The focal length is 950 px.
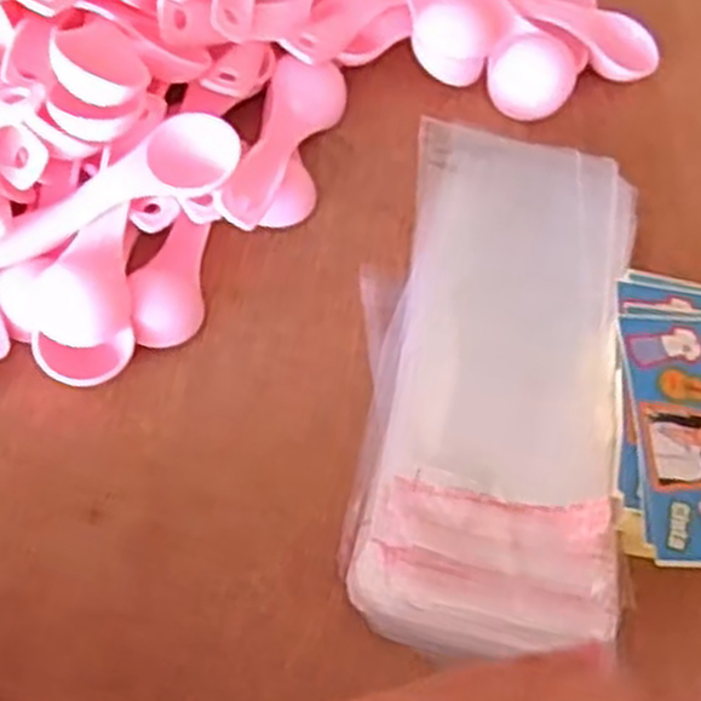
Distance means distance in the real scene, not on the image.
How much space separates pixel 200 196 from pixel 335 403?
9.9 centimetres

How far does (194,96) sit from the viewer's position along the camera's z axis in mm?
428

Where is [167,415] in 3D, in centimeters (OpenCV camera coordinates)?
(-7.1, 2.6, 36.2)

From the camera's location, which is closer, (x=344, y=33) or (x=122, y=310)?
(x=122, y=310)

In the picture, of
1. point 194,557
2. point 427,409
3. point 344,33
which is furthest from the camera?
point 344,33

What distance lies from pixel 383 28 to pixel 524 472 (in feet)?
0.753

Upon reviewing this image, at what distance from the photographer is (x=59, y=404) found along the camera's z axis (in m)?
0.356

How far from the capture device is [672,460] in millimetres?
342

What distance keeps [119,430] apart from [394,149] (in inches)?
7.47

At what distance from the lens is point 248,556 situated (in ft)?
1.108

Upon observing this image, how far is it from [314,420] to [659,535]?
128mm

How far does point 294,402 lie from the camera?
37.4 centimetres

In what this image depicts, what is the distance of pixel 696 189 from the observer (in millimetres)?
481

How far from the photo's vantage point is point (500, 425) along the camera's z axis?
1.212 feet

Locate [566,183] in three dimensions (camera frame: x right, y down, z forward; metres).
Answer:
(0.090, -0.070, 0.436)

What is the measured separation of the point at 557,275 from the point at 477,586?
140mm

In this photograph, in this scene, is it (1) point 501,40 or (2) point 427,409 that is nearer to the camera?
(2) point 427,409

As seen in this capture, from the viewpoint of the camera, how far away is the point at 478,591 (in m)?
0.333

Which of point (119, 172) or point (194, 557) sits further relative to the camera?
point (119, 172)

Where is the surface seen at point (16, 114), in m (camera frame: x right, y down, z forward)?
(-0.124, -0.087, 0.348)

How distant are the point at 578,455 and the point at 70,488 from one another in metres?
0.189

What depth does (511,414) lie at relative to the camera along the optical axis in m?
0.373

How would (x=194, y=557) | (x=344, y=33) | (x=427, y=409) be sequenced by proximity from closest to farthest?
(x=194, y=557) < (x=427, y=409) < (x=344, y=33)
